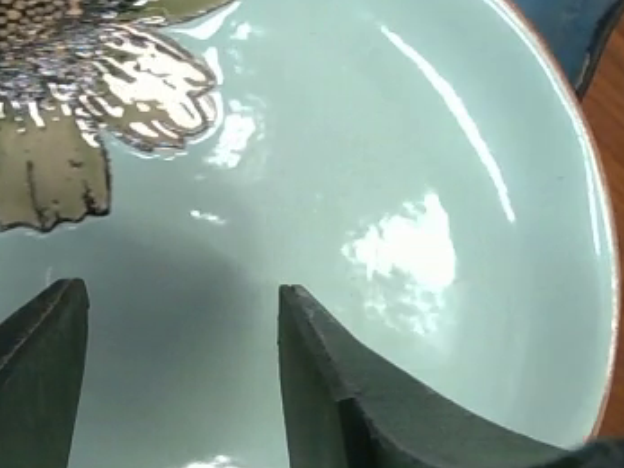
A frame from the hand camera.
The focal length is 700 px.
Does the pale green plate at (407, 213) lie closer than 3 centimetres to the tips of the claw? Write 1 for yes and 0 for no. 0
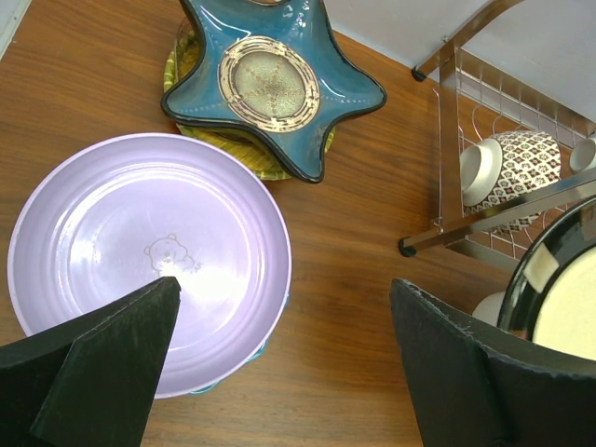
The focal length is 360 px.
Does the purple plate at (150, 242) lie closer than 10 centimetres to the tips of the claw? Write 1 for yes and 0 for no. 0
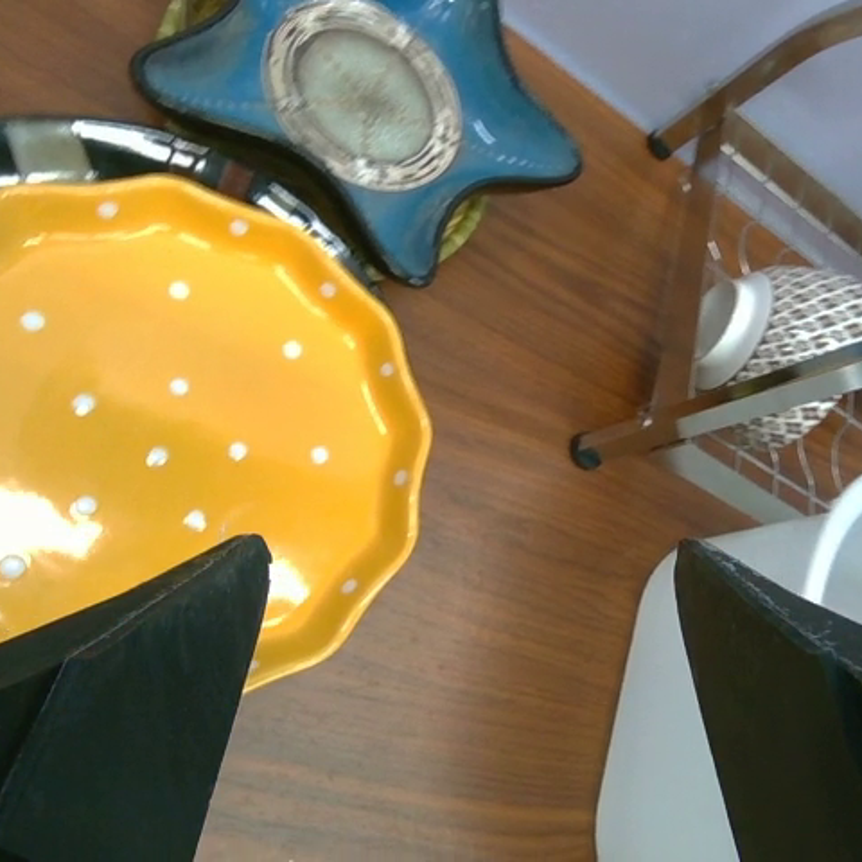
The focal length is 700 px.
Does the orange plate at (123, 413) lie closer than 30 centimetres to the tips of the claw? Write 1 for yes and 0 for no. 1
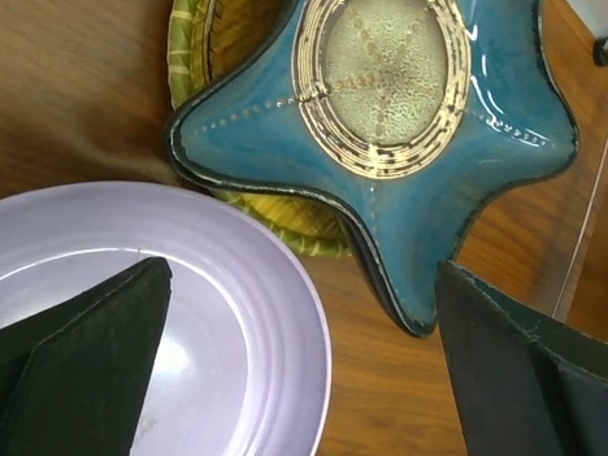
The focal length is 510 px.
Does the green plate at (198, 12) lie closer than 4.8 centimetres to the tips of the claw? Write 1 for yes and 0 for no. 0
